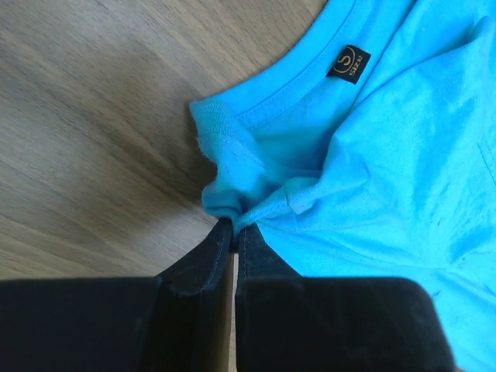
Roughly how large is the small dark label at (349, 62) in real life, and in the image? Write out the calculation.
Physical size ≈ 1.8 cm
Opposite edges: (341, 78), (358, 48)
Apparent size = √((358 − 341)² + (78 − 48)²) = 34 px
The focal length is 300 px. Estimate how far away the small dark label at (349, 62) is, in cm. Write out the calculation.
Distance = focal length × physical size / apparent size = 300 × 1.8 / 34 = 15.9 cm
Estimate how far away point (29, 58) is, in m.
0.113
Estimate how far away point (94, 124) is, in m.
0.128
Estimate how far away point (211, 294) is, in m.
0.065
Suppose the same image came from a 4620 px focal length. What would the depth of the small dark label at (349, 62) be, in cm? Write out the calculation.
Distance = focal length × physical size / apparent size = 4620 × 1.8 / 34 = 244.6 cm
